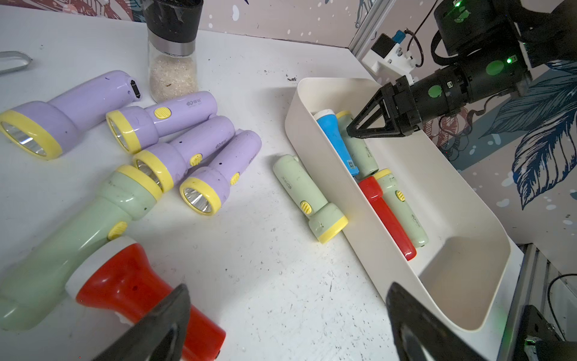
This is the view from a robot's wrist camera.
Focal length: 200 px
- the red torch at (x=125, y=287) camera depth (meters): 0.147
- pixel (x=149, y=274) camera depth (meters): 0.161
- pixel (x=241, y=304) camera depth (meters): 0.206
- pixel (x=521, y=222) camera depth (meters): 0.512
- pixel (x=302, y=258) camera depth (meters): 0.255
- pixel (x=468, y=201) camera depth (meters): 0.356
